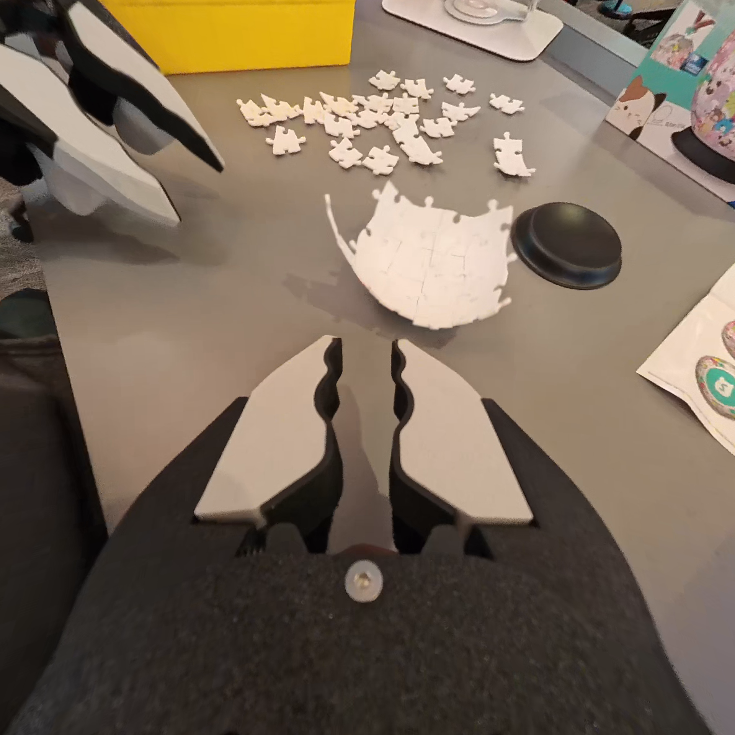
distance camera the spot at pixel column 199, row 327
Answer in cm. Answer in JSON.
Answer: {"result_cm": 19.9}
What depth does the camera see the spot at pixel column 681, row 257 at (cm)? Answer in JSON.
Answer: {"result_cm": 26.2}
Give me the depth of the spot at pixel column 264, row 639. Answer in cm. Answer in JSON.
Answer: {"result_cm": 4.3}
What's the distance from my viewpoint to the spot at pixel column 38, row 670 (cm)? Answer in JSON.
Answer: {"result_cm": 11.8}
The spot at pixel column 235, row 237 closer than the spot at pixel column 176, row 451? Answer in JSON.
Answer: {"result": false}
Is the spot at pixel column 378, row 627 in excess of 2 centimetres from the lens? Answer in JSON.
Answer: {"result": true}
